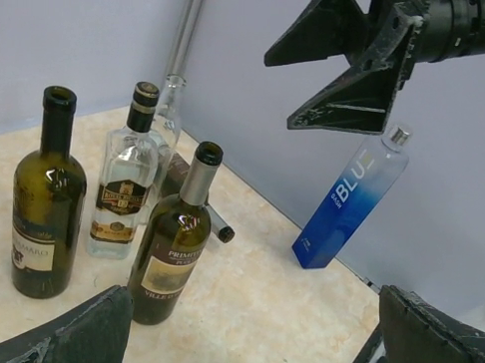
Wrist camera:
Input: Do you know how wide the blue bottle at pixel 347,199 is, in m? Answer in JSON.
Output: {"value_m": 0.080}
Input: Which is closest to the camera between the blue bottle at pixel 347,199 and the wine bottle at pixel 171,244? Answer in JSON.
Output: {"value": "wine bottle"}
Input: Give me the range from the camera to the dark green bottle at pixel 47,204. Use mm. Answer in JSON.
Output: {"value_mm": 459}
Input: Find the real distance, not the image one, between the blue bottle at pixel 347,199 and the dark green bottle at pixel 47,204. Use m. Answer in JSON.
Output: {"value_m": 0.463}
